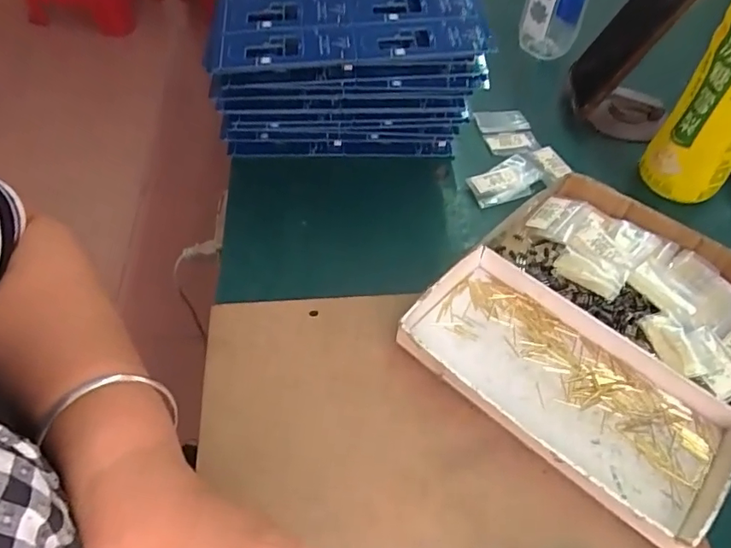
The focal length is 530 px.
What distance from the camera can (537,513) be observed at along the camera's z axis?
0.885 feet

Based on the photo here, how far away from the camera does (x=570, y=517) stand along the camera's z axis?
0.27 metres

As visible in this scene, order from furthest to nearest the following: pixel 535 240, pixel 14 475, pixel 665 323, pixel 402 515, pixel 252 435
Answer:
pixel 535 240 > pixel 665 323 > pixel 252 435 > pixel 402 515 > pixel 14 475

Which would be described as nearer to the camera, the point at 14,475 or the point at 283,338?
the point at 14,475

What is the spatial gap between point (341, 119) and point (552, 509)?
31.8cm

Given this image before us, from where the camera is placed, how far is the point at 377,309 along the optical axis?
35.0 centimetres

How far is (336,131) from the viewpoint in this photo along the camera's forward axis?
0.44m

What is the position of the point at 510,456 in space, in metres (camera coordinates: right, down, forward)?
(0.083, 0.103, 0.291)

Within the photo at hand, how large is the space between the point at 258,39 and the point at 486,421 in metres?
0.31

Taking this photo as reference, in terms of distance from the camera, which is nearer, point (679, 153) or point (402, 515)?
point (402, 515)

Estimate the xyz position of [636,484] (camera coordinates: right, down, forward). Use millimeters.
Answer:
(149, 115, 278)

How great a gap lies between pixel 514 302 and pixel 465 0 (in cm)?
24.4

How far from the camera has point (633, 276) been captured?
1.151ft

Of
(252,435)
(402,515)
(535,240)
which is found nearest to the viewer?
(402,515)

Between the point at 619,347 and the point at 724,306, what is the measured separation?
0.08 metres

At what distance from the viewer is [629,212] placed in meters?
0.39

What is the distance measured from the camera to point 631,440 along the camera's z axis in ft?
0.96

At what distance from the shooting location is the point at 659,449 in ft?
0.95

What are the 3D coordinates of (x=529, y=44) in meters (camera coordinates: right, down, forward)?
(0.183, -0.253, 0.582)

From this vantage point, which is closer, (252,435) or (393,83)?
(252,435)

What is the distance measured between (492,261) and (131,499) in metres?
0.26

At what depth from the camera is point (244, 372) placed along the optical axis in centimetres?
32.3

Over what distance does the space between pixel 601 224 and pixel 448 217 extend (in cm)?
11.3
